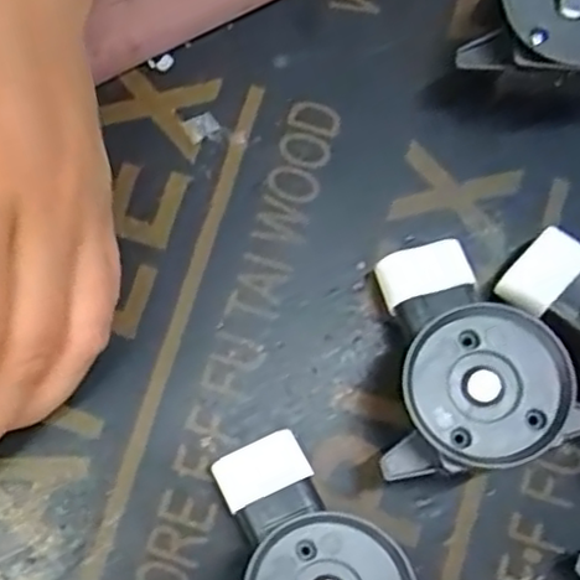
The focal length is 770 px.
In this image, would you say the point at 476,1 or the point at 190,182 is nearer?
the point at 190,182

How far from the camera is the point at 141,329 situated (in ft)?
0.76

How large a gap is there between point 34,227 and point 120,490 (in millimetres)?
84

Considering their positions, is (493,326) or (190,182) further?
(190,182)

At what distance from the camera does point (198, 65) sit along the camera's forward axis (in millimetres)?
258

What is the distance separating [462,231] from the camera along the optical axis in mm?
251

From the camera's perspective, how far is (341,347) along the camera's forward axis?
0.24 m

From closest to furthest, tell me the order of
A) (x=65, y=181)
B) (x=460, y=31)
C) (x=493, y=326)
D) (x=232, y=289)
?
(x=65, y=181), (x=493, y=326), (x=232, y=289), (x=460, y=31)

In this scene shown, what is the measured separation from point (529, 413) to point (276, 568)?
3.07 inches

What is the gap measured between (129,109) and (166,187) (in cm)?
3.0

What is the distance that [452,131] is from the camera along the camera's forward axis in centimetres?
26.2

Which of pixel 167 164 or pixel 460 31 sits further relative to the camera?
pixel 460 31

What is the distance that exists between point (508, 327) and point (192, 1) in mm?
139

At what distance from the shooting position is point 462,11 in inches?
10.74

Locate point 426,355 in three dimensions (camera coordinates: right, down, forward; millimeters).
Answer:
(35, 18, 212)

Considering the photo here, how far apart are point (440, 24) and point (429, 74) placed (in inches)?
0.67

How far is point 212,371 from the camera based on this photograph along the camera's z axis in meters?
0.23

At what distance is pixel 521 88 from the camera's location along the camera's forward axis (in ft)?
0.83

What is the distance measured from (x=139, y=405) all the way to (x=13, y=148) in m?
0.09

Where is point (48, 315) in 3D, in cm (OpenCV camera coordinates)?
(-6.2, 0.6, 18.9)

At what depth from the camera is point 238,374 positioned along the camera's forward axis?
0.760 feet

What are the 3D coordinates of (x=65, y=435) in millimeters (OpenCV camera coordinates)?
(-68, 44, 221)

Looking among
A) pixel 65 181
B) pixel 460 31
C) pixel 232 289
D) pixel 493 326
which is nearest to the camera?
pixel 65 181
